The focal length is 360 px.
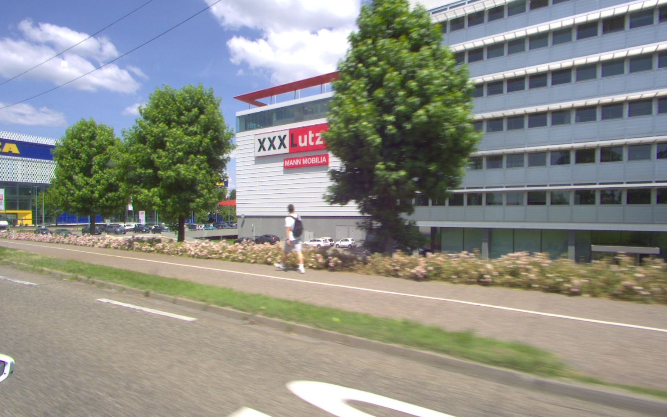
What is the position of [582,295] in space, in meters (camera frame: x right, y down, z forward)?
(4.44, 1.49, 6.42)

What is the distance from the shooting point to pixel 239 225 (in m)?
78.6

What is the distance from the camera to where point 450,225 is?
37091 millimetres

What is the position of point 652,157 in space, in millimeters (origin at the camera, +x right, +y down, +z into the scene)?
(25095, -3853, 28509)

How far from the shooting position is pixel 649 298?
19.3 feet

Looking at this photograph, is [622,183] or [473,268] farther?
[622,183]

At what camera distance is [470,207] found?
3602 centimetres

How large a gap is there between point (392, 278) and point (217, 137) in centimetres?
1187

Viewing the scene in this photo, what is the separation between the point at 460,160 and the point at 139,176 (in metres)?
14.2

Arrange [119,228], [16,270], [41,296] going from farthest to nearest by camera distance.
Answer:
[119,228] → [16,270] → [41,296]

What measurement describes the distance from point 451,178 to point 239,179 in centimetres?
7238

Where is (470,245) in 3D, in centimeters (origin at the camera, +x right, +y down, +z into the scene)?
(1433, 366, 3775)

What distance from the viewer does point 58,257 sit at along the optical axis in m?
13.5

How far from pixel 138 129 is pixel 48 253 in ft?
21.1

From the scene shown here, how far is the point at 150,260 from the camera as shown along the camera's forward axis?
1297 centimetres

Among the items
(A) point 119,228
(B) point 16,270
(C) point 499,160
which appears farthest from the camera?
(A) point 119,228

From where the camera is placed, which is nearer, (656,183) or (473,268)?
(473,268)

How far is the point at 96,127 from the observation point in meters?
25.3

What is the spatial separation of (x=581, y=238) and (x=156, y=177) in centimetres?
3452

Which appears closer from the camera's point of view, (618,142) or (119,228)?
(618,142)

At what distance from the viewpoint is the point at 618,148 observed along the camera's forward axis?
29.7 meters

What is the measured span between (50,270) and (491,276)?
39.4 feet

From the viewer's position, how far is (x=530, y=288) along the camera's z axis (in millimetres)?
7060
